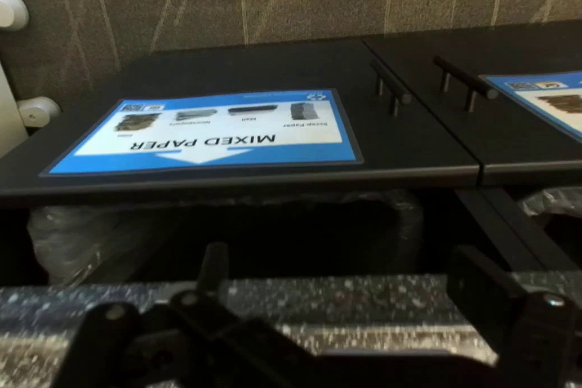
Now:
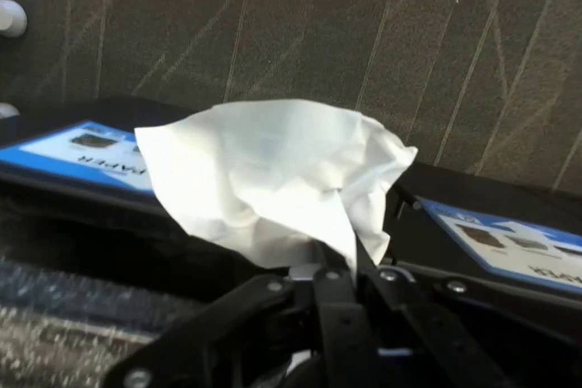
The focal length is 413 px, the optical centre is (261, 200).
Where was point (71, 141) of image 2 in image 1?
[117, 129]
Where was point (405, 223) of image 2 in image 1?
[480, 116]
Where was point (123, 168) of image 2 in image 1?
[175, 143]
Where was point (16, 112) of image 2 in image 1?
[54, 104]
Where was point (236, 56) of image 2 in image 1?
out of view
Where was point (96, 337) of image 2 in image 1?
hidden
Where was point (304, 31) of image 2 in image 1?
out of view
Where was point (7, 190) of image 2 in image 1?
[80, 201]
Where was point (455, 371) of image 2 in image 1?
on the gripper
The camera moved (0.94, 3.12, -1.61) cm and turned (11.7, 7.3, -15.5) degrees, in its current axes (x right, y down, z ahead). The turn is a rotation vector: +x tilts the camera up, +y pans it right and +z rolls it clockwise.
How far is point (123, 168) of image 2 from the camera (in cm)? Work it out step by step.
In image 1: (175, 143)
Lens distortion: small
Without the rotation = (175, 143) rotated by (-11.7, -7.3, 15.5) degrees = (128, 198)
Shift in y = 198 − 168 = 30 px
Pixels from centre = 198 − 200 = -2 px
Depth = (focal length × move down − pixels from centre × move ahead) / shift = (413 × 3.12 − (-2) × (-1.61)) / 30 = (1288.56 − 3.22) / 30 = 1285.34 / 30 = 42.8 cm
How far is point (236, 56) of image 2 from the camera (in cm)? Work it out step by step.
In image 1: out of view, so can't triangulate
Depth ≈ 96.4 cm
